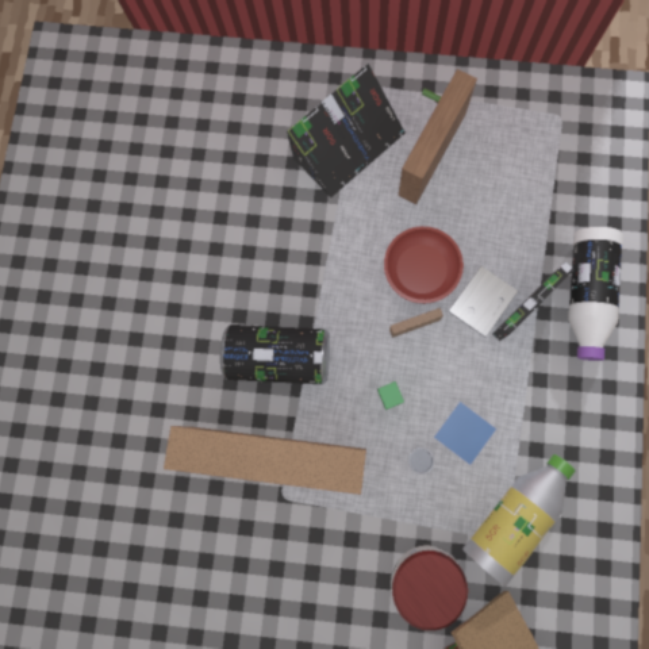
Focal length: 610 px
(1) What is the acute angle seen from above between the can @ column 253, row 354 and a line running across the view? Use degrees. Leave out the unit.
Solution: 4
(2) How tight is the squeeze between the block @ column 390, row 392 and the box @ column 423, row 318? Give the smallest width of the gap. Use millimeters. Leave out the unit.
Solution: 56
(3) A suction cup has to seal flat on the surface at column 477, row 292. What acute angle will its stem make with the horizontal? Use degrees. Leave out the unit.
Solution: 90
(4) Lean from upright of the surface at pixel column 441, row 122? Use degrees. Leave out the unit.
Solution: 89
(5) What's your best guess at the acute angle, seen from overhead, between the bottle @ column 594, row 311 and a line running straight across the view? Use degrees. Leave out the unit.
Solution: 82
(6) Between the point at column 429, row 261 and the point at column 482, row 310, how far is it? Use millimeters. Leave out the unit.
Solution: 90
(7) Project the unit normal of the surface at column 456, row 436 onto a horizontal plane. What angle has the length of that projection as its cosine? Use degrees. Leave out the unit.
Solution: 90
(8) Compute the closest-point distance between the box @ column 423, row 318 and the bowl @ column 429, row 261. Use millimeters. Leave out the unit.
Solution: 9
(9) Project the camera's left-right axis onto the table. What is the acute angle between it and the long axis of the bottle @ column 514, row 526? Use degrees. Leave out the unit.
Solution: 49
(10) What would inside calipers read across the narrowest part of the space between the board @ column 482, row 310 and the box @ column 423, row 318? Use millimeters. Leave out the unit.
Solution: 13
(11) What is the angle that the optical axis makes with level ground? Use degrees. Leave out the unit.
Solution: 79
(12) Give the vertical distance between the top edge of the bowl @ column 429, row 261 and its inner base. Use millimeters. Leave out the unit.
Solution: 22
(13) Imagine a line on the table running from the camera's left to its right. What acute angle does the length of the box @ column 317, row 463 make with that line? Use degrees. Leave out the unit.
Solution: 8
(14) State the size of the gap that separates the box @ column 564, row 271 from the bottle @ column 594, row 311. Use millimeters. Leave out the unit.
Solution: 7
